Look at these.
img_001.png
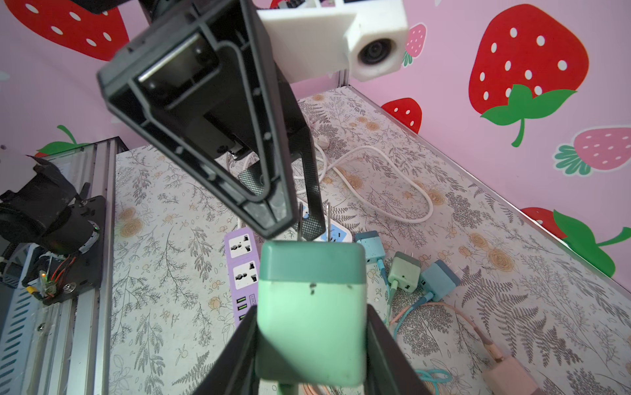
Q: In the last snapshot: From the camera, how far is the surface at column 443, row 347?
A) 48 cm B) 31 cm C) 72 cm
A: B
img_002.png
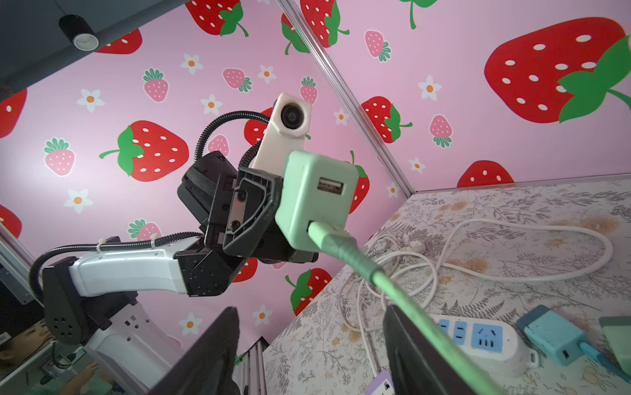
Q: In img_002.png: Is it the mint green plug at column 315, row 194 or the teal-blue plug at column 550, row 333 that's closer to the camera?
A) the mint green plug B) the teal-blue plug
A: A
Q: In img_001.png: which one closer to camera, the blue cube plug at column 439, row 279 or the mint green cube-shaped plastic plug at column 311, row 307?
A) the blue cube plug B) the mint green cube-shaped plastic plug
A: B
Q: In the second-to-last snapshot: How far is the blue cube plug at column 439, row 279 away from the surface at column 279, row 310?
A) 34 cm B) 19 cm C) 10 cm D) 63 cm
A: A
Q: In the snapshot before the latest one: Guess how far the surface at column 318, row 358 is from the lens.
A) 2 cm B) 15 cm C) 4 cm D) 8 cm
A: D
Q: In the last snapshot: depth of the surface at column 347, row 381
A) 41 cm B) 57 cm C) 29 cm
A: A
